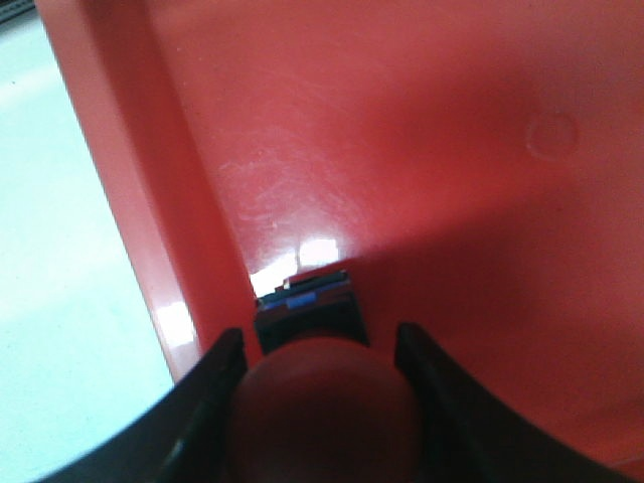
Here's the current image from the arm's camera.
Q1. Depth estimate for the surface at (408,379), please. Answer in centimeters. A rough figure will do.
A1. 10

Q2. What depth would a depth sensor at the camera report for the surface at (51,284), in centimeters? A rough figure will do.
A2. 18

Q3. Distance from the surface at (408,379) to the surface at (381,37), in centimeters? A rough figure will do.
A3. 12

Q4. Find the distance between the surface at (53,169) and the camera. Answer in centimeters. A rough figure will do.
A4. 18

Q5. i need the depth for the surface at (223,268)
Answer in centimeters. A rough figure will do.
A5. 17

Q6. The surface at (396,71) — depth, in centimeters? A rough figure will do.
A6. 17

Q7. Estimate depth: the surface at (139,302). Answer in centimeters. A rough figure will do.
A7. 18

